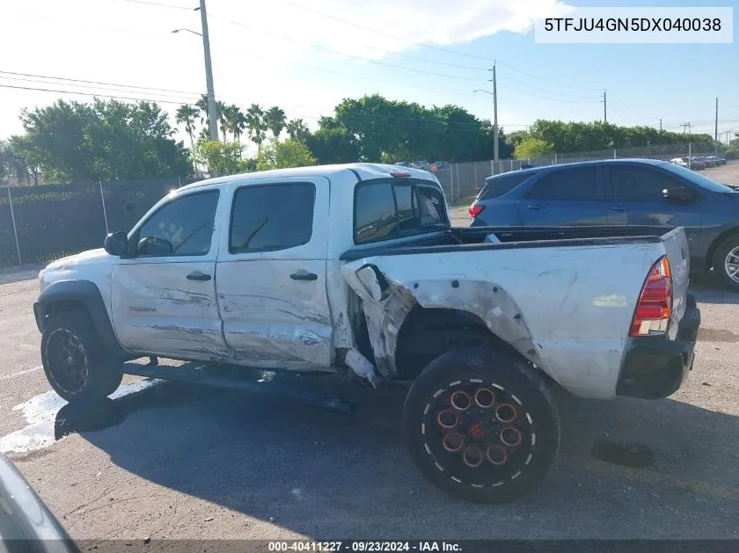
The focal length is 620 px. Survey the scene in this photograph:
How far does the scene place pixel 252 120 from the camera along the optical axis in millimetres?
61865

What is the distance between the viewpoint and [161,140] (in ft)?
153

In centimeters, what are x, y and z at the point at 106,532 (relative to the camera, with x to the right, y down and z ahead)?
(-149, 145, 351)

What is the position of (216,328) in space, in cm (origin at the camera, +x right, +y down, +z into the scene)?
(-116, 39, 469)

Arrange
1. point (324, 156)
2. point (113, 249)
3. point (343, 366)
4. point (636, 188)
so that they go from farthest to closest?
1. point (324, 156)
2. point (636, 188)
3. point (113, 249)
4. point (343, 366)

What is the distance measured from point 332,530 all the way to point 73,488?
6.19 ft

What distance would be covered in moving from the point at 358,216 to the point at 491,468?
1.90 metres

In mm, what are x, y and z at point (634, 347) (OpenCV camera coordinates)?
(1394, 374, 3261)

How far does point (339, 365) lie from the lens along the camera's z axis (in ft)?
14.2

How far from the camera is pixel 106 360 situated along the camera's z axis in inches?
217

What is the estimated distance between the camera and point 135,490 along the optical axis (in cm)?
399

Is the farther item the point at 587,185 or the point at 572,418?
the point at 587,185

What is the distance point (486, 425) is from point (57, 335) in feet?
13.2

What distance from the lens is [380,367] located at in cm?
408

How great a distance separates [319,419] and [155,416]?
149cm

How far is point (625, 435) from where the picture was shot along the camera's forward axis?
4287mm

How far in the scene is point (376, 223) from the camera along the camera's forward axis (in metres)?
4.59

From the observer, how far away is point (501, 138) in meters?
77.0

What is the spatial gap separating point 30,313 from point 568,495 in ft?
31.6

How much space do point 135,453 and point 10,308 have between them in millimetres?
8058

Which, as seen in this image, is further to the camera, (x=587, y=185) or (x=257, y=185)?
(x=587, y=185)

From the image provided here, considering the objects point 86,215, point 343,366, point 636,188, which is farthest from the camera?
point 86,215

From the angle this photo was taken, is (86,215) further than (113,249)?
Yes
